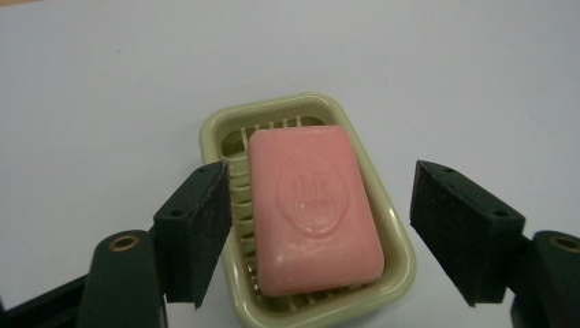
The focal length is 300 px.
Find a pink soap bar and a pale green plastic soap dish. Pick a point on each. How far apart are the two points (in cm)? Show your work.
Pink soap bar: pixel (319, 250), depth: about 11.9 cm
Pale green plastic soap dish: pixel (319, 309), depth: about 12.2 cm
Gap in the image plane: about 2.5 cm
Depth gap = 12.2 - 11.9 = 0.3 cm
Distance = sqrt(gap in the image plane^2 + depth gap^2) = sqrt(2.5^2 + 0.3^2) = 2.5 cm
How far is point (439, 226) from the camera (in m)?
0.085
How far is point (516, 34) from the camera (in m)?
0.276
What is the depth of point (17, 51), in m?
0.229
